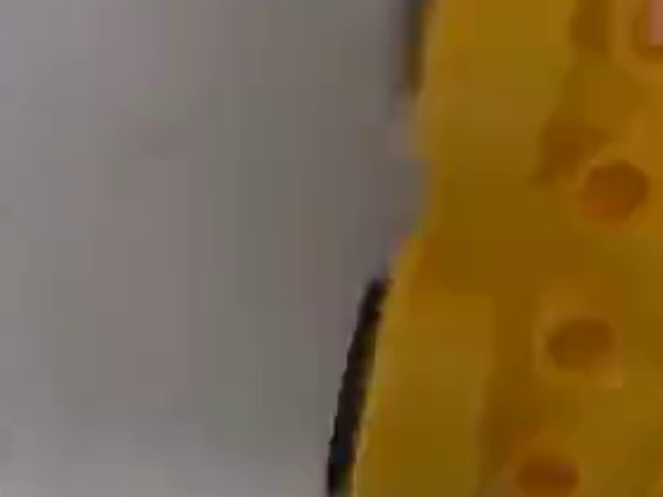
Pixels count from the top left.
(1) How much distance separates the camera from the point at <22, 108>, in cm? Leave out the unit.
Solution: 11
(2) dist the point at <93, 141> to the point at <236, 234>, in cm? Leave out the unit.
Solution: 2
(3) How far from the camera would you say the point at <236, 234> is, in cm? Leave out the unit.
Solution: 11
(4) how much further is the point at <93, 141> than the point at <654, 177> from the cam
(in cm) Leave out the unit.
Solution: 4
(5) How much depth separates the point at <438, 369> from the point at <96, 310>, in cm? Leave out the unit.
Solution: 4
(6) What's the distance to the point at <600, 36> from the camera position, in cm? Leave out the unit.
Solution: 7
